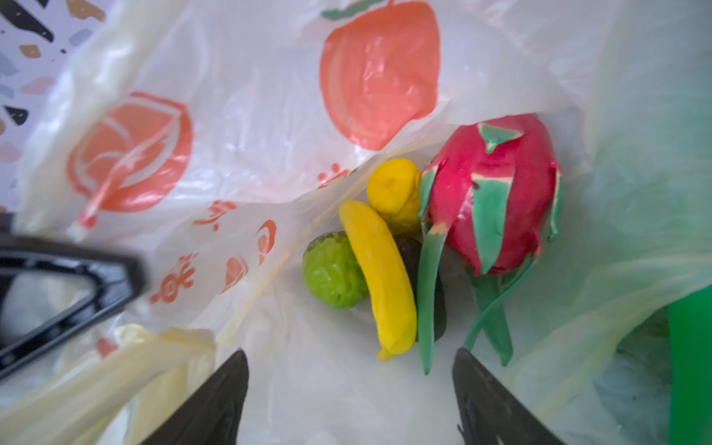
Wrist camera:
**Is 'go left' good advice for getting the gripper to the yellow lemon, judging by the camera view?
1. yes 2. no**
2

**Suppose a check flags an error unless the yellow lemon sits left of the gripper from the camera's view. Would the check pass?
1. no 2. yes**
1

